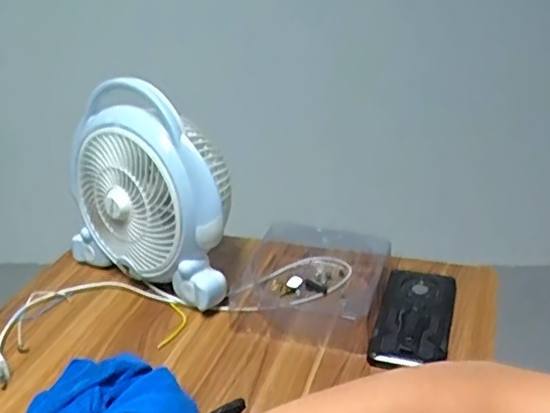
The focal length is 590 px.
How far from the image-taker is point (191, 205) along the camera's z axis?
0.69 m

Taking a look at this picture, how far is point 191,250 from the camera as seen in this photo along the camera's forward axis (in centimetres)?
70.7

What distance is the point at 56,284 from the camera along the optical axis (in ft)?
2.74

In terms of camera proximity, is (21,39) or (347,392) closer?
(347,392)

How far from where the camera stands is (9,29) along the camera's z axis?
1.73 m

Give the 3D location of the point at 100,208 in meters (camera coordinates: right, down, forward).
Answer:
(-0.227, 0.002, 0.764)

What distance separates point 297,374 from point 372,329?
0.309 feet

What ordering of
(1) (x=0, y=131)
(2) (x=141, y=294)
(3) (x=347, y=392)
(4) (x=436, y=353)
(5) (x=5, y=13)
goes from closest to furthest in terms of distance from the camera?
(3) (x=347, y=392)
(4) (x=436, y=353)
(2) (x=141, y=294)
(5) (x=5, y=13)
(1) (x=0, y=131)

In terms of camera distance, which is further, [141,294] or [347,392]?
[141,294]

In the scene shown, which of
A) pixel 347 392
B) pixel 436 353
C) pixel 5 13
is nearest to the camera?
pixel 347 392

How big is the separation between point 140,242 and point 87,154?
5.41 inches

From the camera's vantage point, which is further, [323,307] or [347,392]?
[323,307]

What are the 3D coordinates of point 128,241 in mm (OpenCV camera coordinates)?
(-189, 45, 757)

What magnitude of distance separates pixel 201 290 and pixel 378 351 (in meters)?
0.22

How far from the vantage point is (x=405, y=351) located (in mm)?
617

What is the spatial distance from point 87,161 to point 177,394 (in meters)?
0.36

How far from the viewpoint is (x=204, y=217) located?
2.247ft

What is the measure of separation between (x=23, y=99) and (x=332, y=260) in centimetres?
140.2

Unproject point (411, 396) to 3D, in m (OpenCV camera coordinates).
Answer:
(0.074, 0.103, 0.318)

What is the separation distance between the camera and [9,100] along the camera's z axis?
73.29 inches

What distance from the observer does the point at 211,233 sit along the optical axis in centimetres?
69.3

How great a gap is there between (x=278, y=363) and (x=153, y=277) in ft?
0.68

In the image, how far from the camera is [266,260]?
0.80 meters
